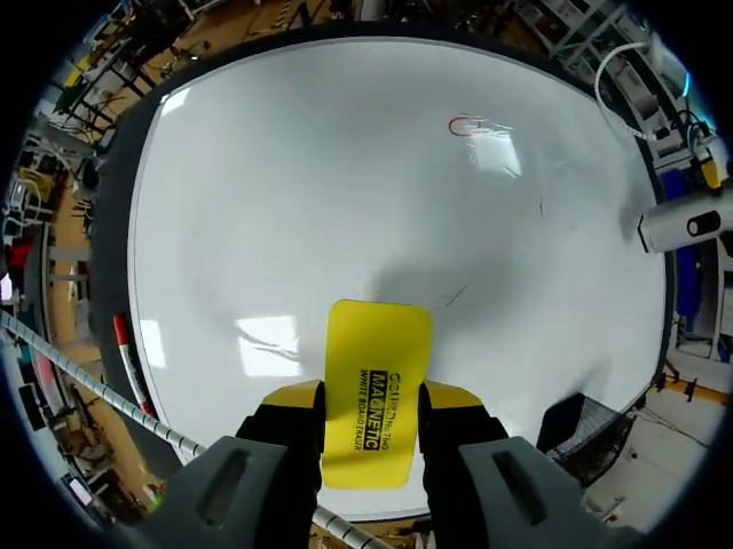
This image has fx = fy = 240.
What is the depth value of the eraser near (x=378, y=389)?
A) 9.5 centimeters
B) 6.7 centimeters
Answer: A) 9.5 centimeters
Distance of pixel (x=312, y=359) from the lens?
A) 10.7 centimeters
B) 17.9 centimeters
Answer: B) 17.9 centimeters
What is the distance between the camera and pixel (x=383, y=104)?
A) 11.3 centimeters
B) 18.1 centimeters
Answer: B) 18.1 centimeters
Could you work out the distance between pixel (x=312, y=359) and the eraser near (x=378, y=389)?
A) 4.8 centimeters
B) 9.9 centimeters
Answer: B) 9.9 centimeters
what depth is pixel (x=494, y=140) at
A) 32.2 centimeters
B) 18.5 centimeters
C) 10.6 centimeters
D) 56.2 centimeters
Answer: B) 18.5 centimeters
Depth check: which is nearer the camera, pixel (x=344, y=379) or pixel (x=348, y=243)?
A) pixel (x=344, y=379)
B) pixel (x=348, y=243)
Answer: A) pixel (x=344, y=379)
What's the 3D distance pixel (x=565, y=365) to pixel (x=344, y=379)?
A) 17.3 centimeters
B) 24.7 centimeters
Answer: B) 24.7 centimeters
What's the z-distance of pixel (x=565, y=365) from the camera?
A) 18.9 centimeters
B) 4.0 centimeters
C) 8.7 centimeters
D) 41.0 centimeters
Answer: A) 18.9 centimeters
